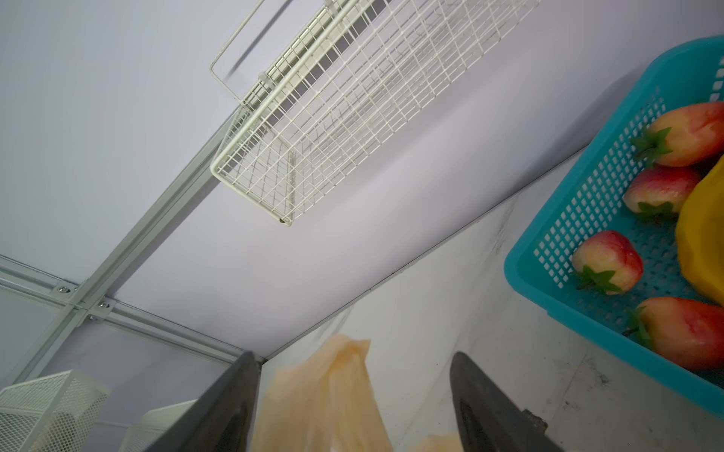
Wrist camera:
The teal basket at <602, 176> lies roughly 38 centimeters from the fingertips.
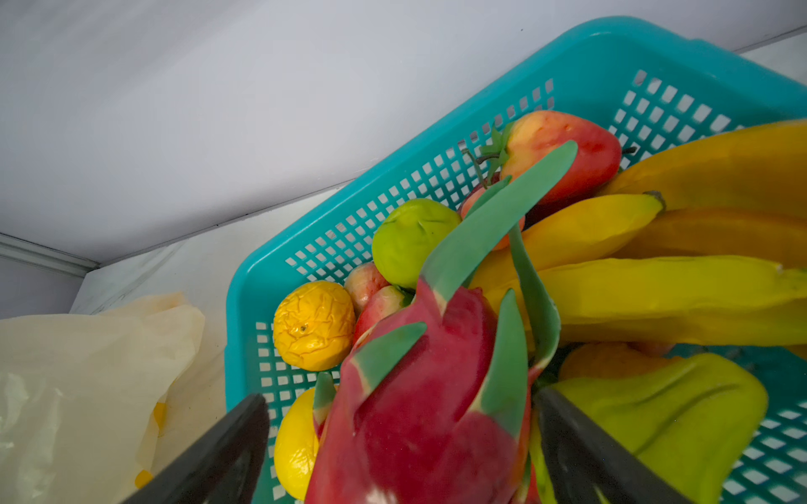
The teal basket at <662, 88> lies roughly 23 centimeters from the fingertips.
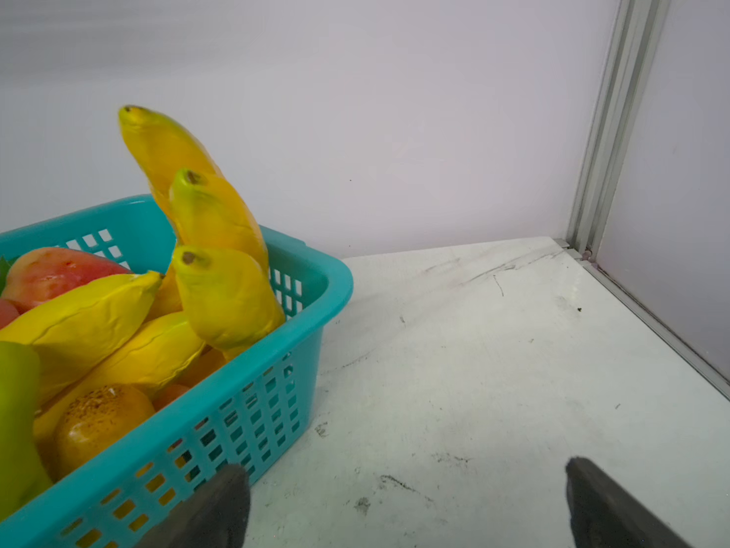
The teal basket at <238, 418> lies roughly 9 centimeters from the fingertips.
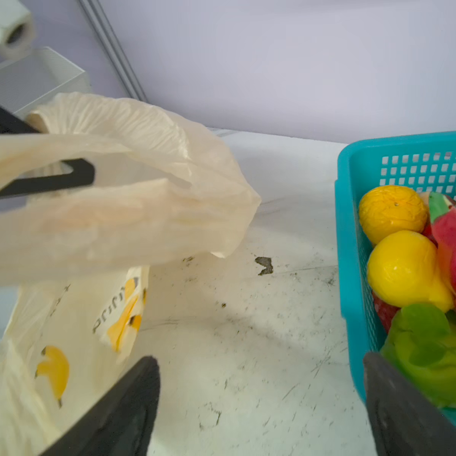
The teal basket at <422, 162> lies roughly 30 centimeters from the fingertips.
